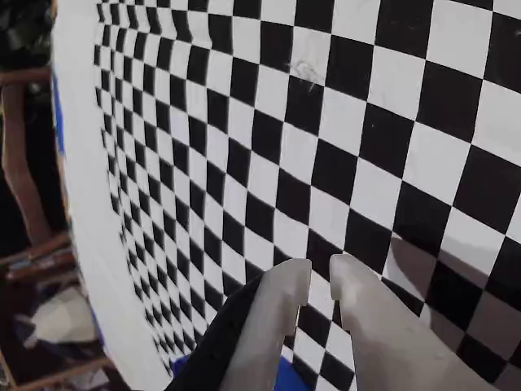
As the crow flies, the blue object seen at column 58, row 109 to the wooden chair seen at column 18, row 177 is 28 cm.
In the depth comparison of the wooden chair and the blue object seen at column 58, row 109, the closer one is the blue object.
